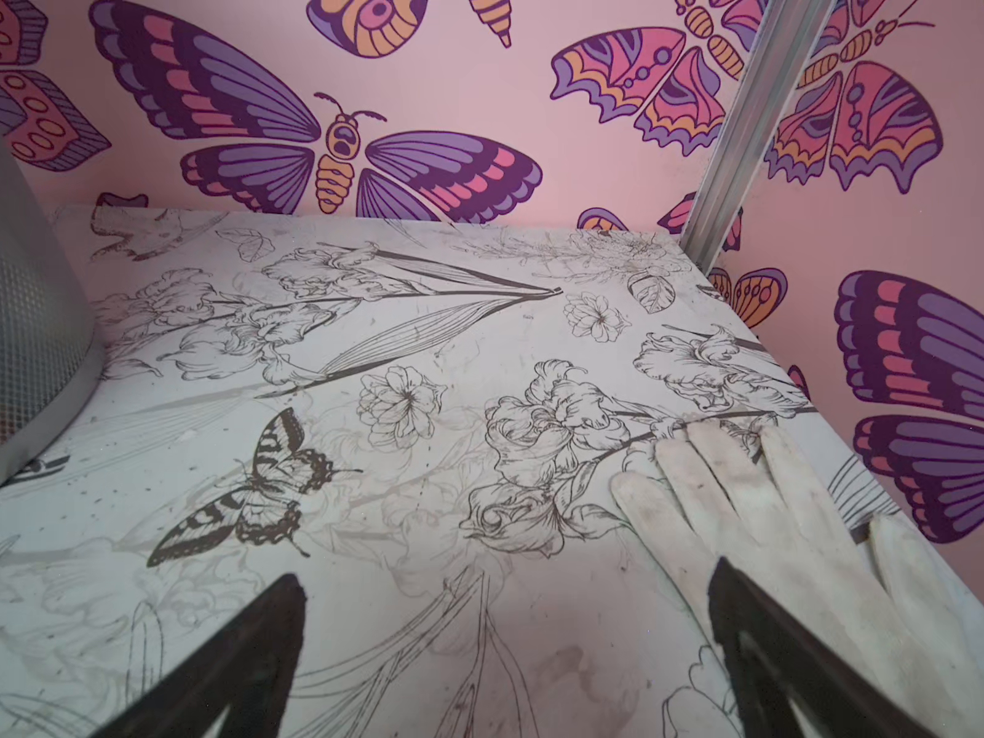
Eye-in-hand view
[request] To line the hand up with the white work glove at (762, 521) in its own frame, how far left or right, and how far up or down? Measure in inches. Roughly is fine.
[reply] right 5, down 3
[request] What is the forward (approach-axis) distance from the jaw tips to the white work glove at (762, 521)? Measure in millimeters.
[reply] 104
